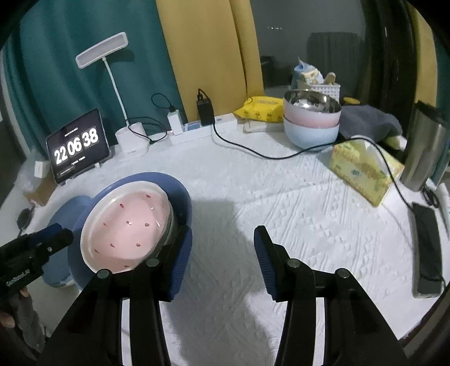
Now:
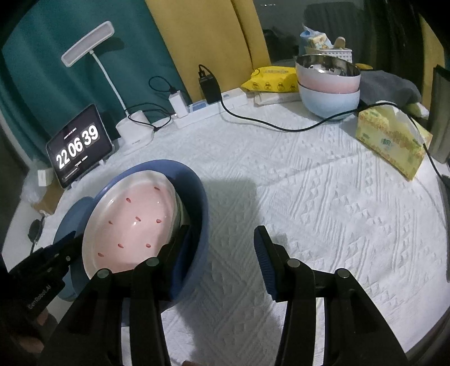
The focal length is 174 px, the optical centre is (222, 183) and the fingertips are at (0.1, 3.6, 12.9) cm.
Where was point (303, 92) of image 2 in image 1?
[287, 125]
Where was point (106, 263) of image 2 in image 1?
[101, 261]
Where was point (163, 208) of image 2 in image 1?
[154, 214]
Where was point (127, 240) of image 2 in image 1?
[119, 240]
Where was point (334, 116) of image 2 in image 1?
[312, 148]
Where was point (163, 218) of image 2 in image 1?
[154, 223]
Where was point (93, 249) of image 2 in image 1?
[90, 246]
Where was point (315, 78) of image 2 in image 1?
[298, 114]
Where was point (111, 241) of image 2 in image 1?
[104, 241]
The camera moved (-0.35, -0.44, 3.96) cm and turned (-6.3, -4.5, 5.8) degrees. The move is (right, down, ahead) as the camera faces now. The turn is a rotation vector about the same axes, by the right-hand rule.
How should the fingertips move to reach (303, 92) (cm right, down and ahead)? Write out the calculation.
Match in image 1: (287, 125)
Lens distortion: too large to triangulate
Depth ≈ 24.2 cm
Right of the camera ≈ 13.7 cm
Down from the camera ≈ -15.4 cm
Offset = (right, down, depth) - fingertips = (13.7, -15.4, 24.2) - (0.1, 3.6, 12.9) = (13.6, -19.0, 11.3) cm
Would closing now pinch that exact spot? no
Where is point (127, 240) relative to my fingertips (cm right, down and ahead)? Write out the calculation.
Match in image 1: (119, 240)
Lens distortion: too large to triangulate
Depth ≈ 16.9 cm
Right of the camera ≈ -10.9 cm
Down from the camera ≈ 6.4 cm
Offset = (right, down, depth) - fingertips = (-10.9, 6.4, 16.9) - (0.1, 3.6, 12.9) = (-11.0, 2.8, 4.0) cm
Would closing now pinch that exact spot? no
